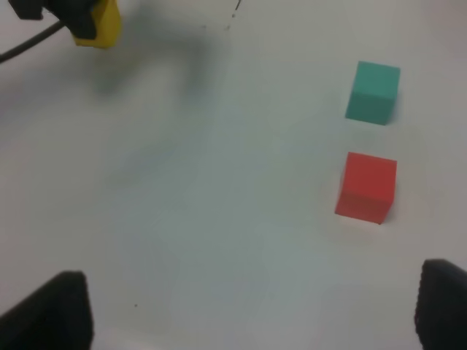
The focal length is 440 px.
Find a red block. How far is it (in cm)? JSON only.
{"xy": [366, 187], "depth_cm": 34.9}
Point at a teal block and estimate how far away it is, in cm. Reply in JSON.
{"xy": [372, 92], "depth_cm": 40.7}
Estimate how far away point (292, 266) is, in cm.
34.7
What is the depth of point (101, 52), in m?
0.50
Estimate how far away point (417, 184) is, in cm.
38.9
